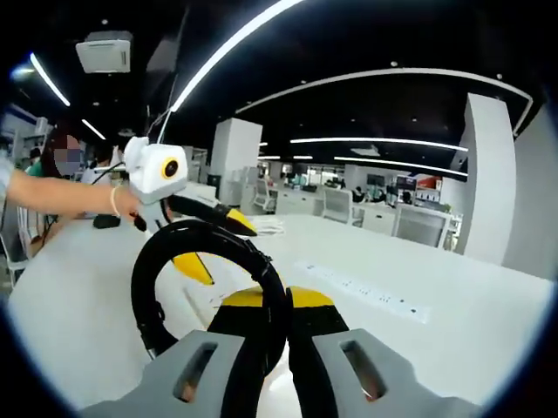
1. Does the spot at (320, 286) appear closer to the camera than the spot at (260, 182) in this picture? Answer in JSON.
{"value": true}
2. Work out how far the spot at (349, 165) is from the spot at (295, 273). [metres] Answer in JSON.
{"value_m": 5.34}
3. I wonder if the spot at (325, 233) is further away from the camera than the spot at (349, 165). Answer in JSON.
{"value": false}
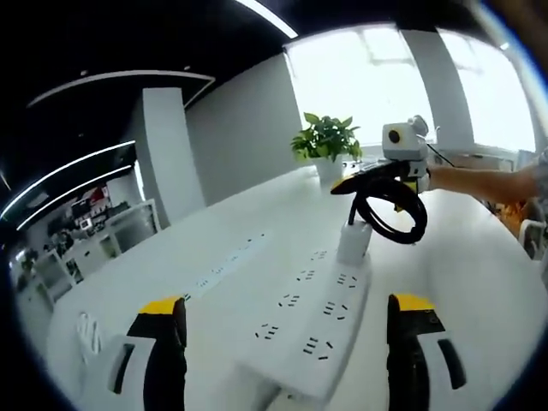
4. Does the spot at (263, 74) appear closer to the camera than the spot at (402, 321) in this picture? Answer in JSON.
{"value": false}
5. Work out how far the spot at (402, 321) is from the spot at (300, 289). [metres] Answer in JSON.
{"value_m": 0.13}
6. I wonder if the spot at (209, 191) is further away from the camera than the spot at (164, 324). Answer in JSON.
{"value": true}
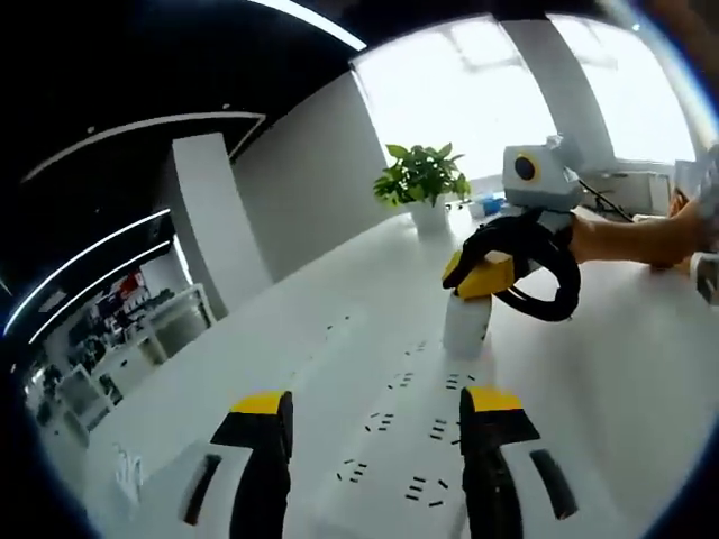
7. Does the potted plant at pixel (424, 181) appear closer to the camera than the white power strip at pixel (466, 327) in this picture? Answer in JSON.
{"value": false}
8. Work out how far the potted plant at pixel (424, 181) is from the white power strip at pixel (466, 327). [metres] Answer in JSON.
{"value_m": 0.70}
9. I wonder if the spot at (221, 113) is further away from the camera than the spot at (500, 437). Answer in JSON.
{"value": true}
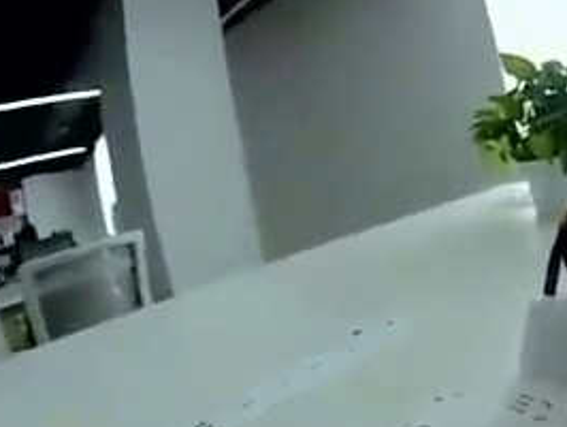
10. Does the spot at (305, 56) appear closer to the camera than the white charger at pixel (561, 338) in this picture? Answer in JSON.
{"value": false}
11. Work out how far the white charger at pixel (561, 338) is from the spot at (331, 141). [metres] Answer in JSON.
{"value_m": 3.03}
12. I wonder if the spot at (499, 154) is further away from the camera than the spot at (512, 3). Answer in JSON.
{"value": false}
